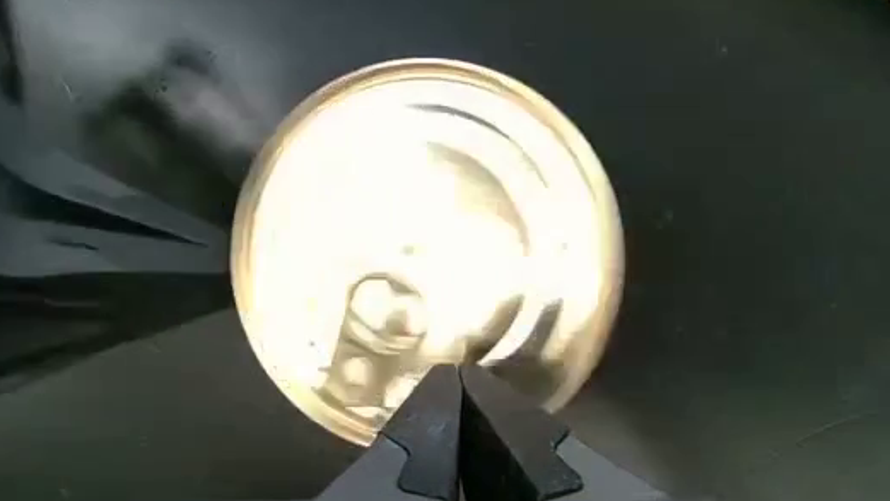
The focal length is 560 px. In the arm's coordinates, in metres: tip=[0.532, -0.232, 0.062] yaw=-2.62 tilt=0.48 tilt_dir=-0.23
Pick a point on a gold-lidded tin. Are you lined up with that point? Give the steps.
Gold-lidded tin: pixel (426, 240)
Where the gripper would land: (512, 349)
Offset right in the picture ≈ -0.010 m
Offset up in the picture ≈ 0.029 m
Picture right, in the arm's axes = (cos(yaw), sin(yaw)) = (cos(-2.62), sin(-2.62)) = (-0.867, -0.498)
Picture up, in the arm's axes = (-sin(yaw), cos(yaw)) = (0.498, -0.867)
Move = offset right · picture right + offset up · picture up = -0.010 · (-0.867, -0.498) + 0.029 · (0.498, -0.867) = (0.023, -0.020) m
New position = tip + move = (0.532, -0.232) + (0.023, -0.020) = (0.555, -0.252) m
Length of the move = √(0.023² + (-0.020)²) = 0.030 m
Lined up (within 0.02 m)? 0.030 ≥ 0.02, so no
